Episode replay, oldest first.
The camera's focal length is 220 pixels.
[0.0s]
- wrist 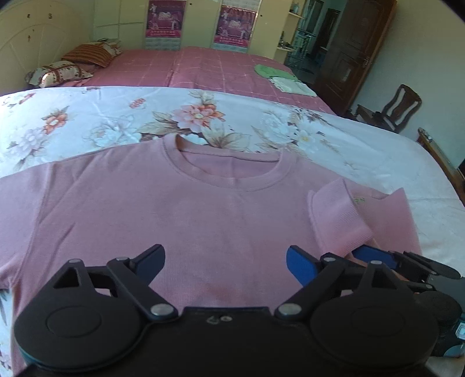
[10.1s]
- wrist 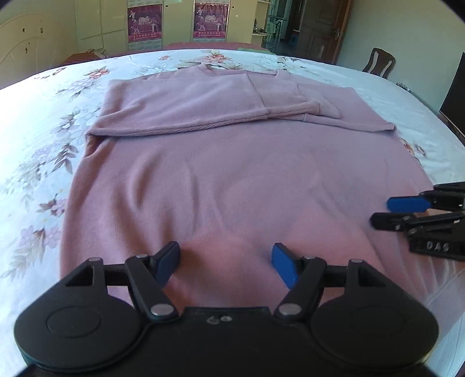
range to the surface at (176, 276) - 137 mm
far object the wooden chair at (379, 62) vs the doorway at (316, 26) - the doorway
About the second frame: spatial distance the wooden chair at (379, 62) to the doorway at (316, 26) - 1272 mm
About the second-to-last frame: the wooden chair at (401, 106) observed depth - 1702 mm
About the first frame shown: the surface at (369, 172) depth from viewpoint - 382 mm
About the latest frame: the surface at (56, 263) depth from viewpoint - 127 mm
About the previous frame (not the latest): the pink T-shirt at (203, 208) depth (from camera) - 249 mm
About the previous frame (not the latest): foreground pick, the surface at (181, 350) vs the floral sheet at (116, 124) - the surface at (181, 350)
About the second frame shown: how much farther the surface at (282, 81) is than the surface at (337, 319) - 304 mm
